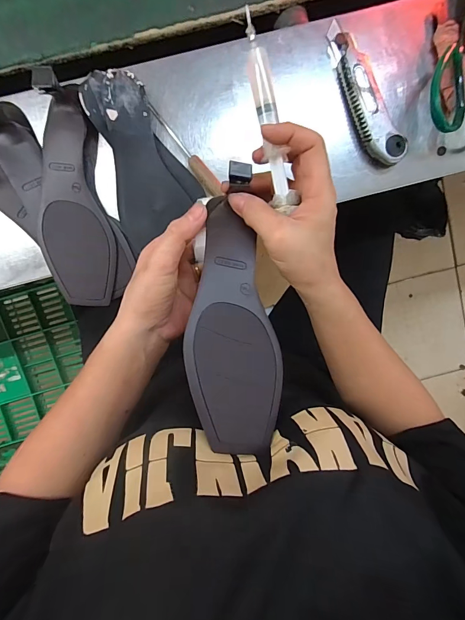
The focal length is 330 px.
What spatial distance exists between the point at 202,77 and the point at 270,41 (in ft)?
0.28

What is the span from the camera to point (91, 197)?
1.194ft

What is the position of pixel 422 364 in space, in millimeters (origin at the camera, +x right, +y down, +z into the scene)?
(744, 213, 1293)

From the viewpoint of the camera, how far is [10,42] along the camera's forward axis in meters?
0.37

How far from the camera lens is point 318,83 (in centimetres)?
37.7

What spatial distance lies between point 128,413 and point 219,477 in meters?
0.14

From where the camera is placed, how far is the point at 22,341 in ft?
2.04

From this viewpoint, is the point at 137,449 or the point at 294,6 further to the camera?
the point at 294,6

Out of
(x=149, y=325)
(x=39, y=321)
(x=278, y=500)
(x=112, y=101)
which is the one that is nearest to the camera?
(x=278, y=500)

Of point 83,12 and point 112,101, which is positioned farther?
point 83,12

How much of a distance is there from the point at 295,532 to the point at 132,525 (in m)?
0.10

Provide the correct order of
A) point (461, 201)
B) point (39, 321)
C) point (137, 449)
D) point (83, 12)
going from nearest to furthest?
point (137, 449) → point (83, 12) → point (39, 321) → point (461, 201)

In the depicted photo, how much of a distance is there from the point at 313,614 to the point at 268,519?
0.05 meters

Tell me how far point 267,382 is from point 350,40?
1.245 feet

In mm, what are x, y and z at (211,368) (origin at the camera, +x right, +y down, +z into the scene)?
(-16, 44, 250)

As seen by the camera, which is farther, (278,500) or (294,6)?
(294,6)

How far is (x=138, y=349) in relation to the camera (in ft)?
0.94

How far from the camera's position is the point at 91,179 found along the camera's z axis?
36.9cm

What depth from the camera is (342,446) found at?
235 millimetres

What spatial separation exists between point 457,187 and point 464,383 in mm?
768

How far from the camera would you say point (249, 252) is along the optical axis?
28.1 centimetres

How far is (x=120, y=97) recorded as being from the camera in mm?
334

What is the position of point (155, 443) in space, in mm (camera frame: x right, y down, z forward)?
(-55, 97, 238)
